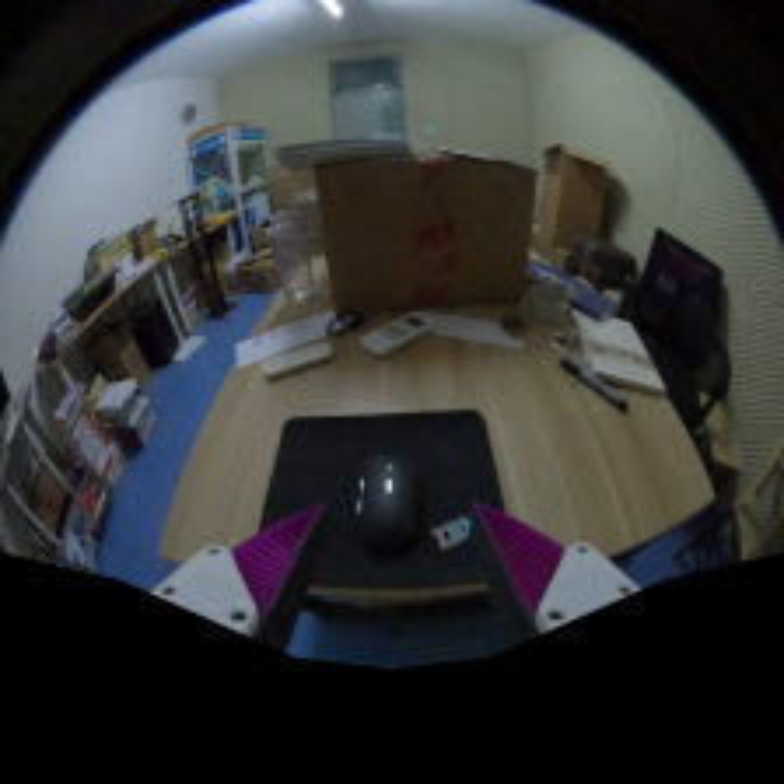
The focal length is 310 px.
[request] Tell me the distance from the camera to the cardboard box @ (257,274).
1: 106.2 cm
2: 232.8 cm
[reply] 2
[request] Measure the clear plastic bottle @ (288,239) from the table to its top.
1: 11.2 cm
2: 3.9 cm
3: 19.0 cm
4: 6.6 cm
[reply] 3
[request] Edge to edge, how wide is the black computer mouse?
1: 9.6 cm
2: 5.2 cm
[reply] 2
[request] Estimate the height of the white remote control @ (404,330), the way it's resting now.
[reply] 1.6 cm
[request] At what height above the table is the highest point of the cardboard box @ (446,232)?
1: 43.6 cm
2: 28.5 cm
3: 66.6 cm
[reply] 2
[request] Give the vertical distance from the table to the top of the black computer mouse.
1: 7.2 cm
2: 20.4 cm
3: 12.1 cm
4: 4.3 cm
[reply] 4
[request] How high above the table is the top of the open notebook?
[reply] 1.8 cm
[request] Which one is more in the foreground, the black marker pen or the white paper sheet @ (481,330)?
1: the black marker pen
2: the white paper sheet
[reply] 1
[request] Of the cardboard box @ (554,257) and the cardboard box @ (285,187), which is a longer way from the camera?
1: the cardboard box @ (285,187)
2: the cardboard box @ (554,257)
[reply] 1
